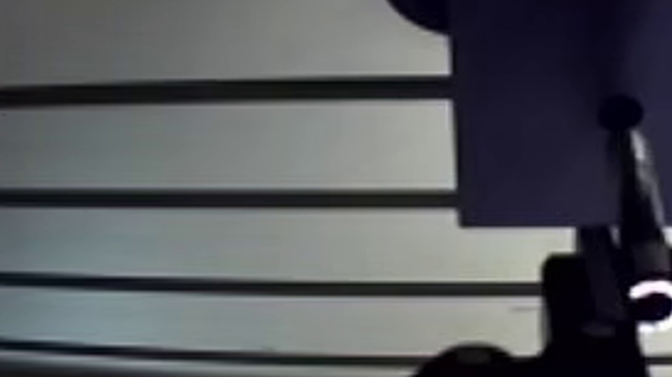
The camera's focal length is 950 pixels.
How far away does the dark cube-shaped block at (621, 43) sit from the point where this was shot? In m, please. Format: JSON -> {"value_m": 0.188}
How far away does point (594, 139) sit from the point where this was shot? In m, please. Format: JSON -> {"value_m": 0.207}
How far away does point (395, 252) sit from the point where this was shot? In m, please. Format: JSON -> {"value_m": 0.350}
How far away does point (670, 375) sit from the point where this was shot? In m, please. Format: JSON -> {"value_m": 0.390}
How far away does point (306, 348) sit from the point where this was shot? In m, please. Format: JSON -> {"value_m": 0.401}
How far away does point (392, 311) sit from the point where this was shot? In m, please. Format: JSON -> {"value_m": 0.376}
